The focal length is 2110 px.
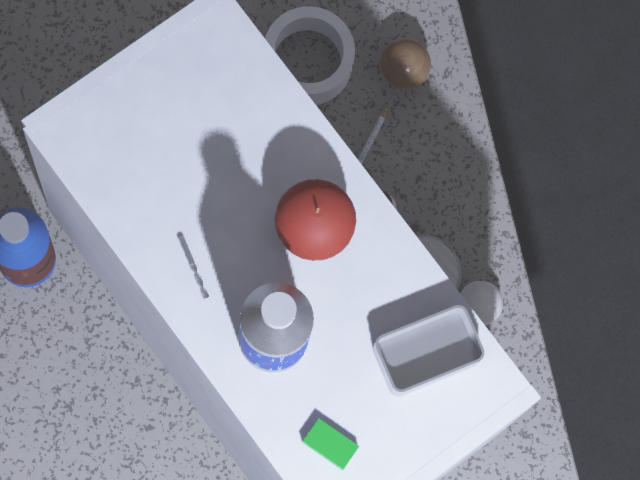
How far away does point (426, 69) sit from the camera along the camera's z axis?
2338 millimetres

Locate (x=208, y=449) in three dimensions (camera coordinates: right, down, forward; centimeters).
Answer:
(-12.1, 22.7, 228.2)

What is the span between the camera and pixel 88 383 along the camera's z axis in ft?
7.513

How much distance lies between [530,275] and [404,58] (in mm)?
962

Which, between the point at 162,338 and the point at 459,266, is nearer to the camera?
the point at 162,338

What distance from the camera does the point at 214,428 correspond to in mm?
2237

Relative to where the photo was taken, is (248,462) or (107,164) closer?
(107,164)

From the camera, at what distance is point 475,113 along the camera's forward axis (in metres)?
2.376

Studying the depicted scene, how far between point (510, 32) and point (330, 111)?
99.6 cm

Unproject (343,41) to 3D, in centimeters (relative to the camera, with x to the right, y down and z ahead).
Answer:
(2.6, -22.0, 233.5)

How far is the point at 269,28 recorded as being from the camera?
233.4 cm

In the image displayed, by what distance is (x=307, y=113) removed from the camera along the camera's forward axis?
78.63 inches

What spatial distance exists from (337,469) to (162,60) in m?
0.421

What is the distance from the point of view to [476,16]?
3306mm

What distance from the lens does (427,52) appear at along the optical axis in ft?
7.692

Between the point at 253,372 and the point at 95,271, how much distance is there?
16.15 inches

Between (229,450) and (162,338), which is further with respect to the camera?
(229,450)
